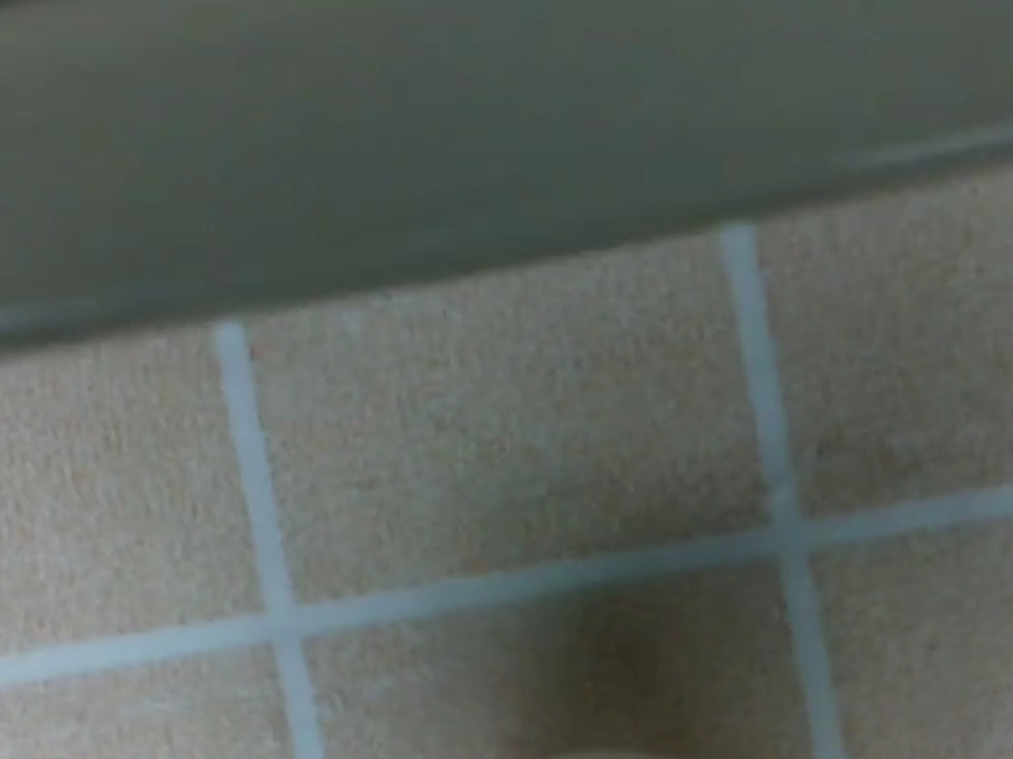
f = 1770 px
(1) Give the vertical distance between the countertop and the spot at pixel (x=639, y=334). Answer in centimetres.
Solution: Measured up from the countertop, the spot at pixel (x=639, y=334) is at 0.0cm.
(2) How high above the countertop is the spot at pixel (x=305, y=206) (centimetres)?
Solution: Measured up from the countertop, the spot at pixel (x=305, y=206) is at 8.9cm.
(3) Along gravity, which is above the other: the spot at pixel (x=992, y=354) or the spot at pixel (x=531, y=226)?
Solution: The one that's higher is the spot at pixel (x=531, y=226).
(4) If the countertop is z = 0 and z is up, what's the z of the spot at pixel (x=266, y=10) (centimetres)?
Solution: Relative to the countertop, the height of the spot at pixel (x=266, y=10) is 9.0cm.
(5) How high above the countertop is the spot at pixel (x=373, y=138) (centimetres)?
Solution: Measured up from the countertop, the spot at pixel (x=373, y=138) is at 8.9cm.
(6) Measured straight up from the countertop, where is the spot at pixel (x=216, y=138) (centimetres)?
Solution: Measured up from the countertop, the spot at pixel (x=216, y=138) is at 8.9cm.
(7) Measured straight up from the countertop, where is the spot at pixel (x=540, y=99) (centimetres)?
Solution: The spot at pixel (x=540, y=99) is 8.9cm above the countertop.
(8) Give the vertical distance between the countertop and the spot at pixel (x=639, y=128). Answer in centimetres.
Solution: The spot at pixel (x=639, y=128) is 8.9cm above the countertop.
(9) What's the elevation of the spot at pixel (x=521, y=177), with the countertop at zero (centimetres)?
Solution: Relative to the countertop, the height of the spot at pixel (x=521, y=177) is 8.9cm.
